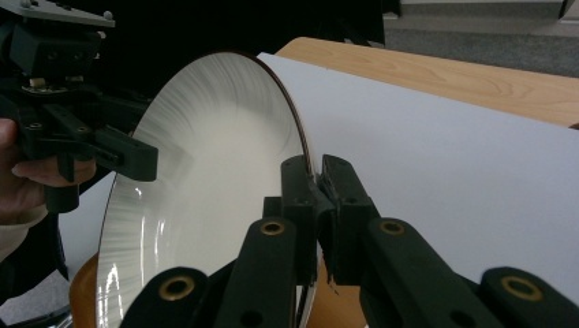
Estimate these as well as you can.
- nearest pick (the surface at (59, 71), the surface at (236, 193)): the surface at (236, 193)
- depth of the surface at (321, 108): 440 millimetres
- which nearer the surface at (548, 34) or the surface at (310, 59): the surface at (310, 59)
